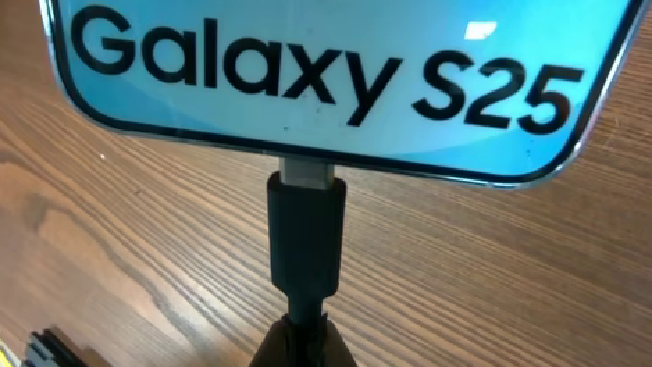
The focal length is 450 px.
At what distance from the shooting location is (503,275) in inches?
11.06

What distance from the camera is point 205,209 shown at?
0.391 m

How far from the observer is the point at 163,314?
404 millimetres

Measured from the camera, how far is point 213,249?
0.384m

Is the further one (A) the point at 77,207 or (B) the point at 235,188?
(A) the point at 77,207

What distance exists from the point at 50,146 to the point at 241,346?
33.5 centimetres

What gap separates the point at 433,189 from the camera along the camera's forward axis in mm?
304

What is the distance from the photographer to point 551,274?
0.270m

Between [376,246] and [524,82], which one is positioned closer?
[524,82]

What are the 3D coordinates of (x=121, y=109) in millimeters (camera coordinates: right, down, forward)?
(-27, -10, 58)

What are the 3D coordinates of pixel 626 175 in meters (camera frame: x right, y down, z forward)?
(0.167, -0.004, 0.257)

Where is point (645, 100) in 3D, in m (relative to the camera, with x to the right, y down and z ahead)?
(0.177, -0.046, 0.256)

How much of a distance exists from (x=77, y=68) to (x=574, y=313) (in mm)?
284

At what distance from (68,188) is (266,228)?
0.266 meters

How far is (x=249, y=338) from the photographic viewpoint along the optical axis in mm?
360

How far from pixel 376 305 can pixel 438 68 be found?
28.2 cm

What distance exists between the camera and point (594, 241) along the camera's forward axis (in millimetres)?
261

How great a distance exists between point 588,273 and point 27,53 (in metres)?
0.634

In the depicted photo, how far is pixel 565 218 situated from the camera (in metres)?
0.269

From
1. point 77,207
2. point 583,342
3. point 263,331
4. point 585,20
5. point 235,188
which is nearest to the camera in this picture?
point 585,20

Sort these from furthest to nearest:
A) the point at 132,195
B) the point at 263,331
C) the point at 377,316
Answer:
the point at 132,195, the point at 263,331, the point at 377,316

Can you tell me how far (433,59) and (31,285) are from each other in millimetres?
584
